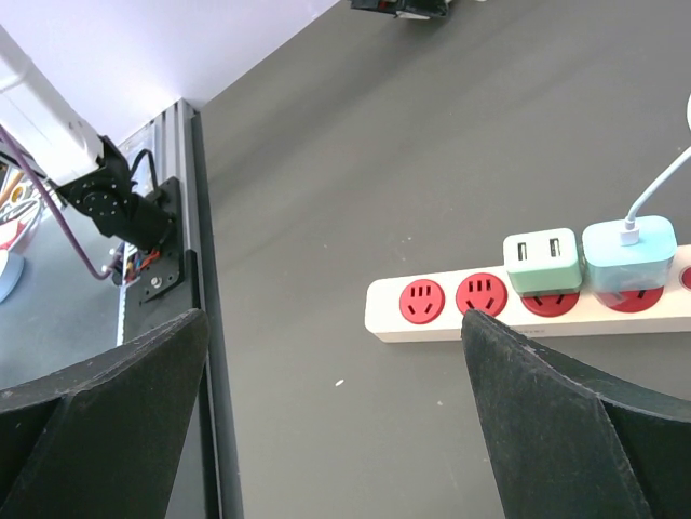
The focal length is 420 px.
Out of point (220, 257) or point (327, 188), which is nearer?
point (327, 188)

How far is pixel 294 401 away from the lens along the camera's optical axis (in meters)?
0.38

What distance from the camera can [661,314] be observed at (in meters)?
0.25

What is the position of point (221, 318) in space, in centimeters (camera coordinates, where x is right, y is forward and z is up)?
(-13.8, 47.2, -6.2)

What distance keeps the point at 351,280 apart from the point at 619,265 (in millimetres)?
228

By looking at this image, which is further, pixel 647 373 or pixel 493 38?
pixel 493 38

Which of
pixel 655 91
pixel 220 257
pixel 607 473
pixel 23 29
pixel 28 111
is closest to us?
pixel 607 473

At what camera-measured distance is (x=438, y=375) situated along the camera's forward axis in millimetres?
324

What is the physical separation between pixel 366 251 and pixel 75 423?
1.129ft

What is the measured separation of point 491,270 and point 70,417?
282 mm

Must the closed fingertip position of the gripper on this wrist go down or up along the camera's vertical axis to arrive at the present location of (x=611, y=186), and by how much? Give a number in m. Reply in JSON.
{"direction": "up", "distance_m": 0.079}

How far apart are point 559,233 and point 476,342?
14.8 centimetres

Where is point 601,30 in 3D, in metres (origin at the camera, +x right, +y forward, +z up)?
(0.235, 0.382, 0.212)

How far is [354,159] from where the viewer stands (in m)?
0.47

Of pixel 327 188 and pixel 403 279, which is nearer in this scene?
pixel 403 279

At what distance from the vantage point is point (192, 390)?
134mm

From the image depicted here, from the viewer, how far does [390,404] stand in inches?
13.12

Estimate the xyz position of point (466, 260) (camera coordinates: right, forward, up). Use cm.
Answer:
(10.2, 35.4, 0.3)

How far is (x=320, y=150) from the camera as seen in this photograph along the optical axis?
0.51 meters

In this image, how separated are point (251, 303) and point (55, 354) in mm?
361

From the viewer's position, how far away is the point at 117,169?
486 millimetres

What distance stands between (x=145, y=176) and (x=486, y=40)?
1.780 feet

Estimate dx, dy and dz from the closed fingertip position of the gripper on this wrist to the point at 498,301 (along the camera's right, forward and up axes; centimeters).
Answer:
(11.0, 14.5, -0.6)

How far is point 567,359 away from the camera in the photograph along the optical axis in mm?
100

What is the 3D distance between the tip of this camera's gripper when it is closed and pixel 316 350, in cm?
24.8

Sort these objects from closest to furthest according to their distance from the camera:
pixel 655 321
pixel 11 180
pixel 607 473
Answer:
pixel 607 473 → pixel 655 321 → pixel 11 180

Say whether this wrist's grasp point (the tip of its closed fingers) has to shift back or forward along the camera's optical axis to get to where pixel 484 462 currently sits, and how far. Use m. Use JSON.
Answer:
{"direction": "forward", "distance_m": 0.135}
